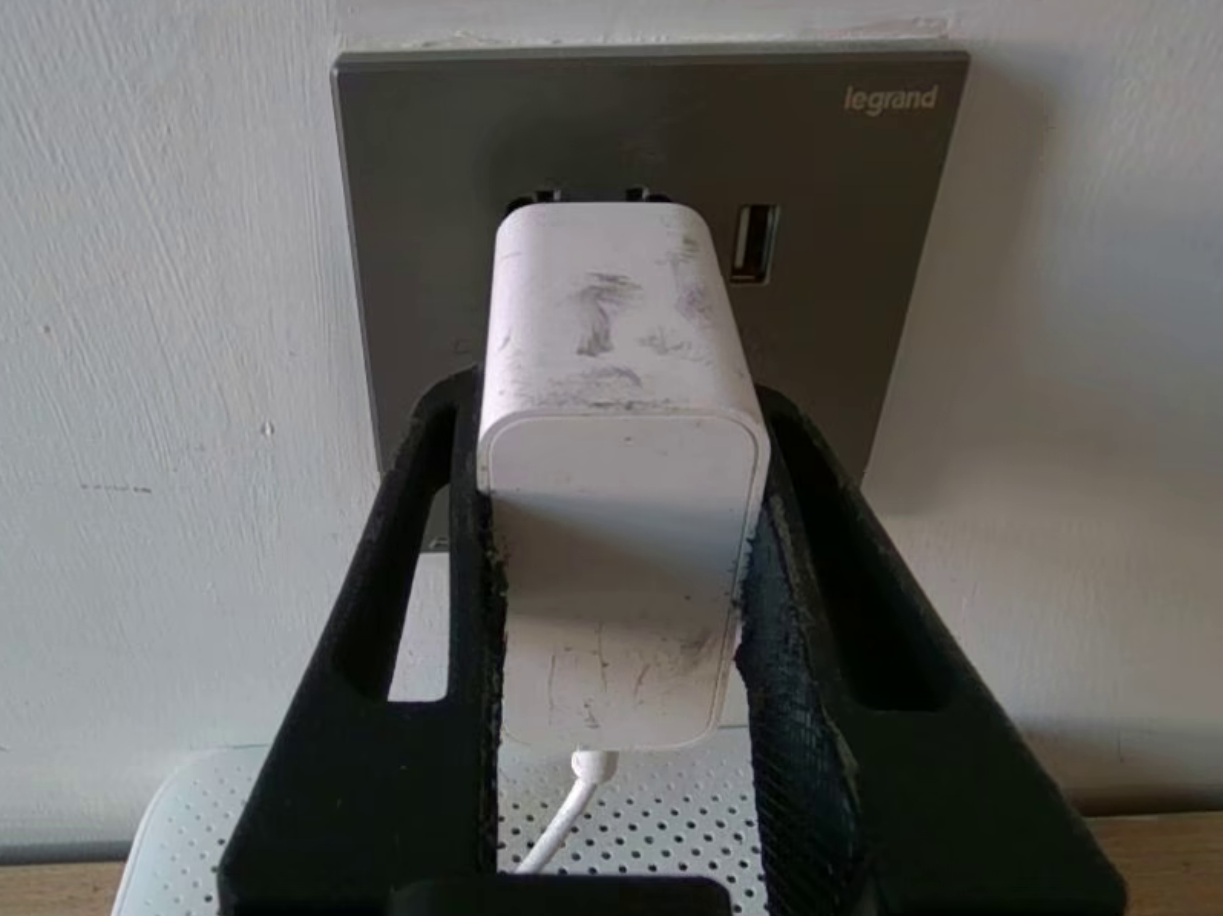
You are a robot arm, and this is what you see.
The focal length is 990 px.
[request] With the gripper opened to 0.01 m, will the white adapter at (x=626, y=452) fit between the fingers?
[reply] No
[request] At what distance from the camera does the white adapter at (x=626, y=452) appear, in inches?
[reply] 4.1 in
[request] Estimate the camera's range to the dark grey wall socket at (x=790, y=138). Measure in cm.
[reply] 14.9 cm
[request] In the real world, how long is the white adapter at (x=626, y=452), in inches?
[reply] 2.9 in
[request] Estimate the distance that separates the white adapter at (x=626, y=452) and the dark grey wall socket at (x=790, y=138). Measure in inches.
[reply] 2.8 in
